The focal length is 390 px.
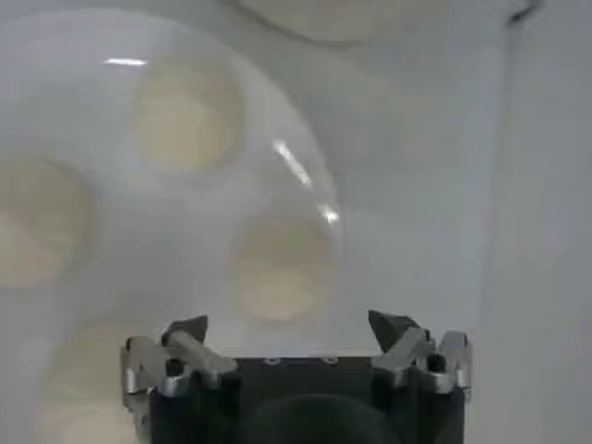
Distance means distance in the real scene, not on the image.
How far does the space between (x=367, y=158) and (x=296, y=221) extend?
102 mm

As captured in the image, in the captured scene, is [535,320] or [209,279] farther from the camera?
[535,320]

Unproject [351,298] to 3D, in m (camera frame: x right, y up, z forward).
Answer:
(0.049, -0.069, 0.358)

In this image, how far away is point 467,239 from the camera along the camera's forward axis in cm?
43.6

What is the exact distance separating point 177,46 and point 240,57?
0.150ft

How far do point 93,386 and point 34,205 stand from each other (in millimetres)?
125

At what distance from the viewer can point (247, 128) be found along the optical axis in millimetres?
307

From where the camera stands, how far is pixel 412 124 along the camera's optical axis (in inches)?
16.05

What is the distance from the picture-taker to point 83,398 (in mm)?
248

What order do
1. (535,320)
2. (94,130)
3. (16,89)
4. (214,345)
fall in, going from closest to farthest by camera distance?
1. (16,89)
2. (94,130)
3. (214,345)
4. (535,320)

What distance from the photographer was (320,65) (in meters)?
0.357

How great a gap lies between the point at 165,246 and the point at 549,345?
381mm

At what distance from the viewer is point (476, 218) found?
1.459 ft

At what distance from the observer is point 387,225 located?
0.384 metres

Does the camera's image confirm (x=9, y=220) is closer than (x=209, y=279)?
Yes

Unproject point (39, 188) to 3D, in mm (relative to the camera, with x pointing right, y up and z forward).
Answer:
(-166, 21, 243)

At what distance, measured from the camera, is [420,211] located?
406 millimetres

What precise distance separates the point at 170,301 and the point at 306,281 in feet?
0.369

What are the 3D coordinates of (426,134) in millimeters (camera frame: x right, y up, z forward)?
(134, 90, 415)

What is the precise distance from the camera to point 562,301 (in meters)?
0.400

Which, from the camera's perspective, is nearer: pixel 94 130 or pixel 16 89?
pixel 16 89

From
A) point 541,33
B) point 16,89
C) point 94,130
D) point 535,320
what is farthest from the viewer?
point 541,33

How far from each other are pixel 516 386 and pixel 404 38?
0.377 m
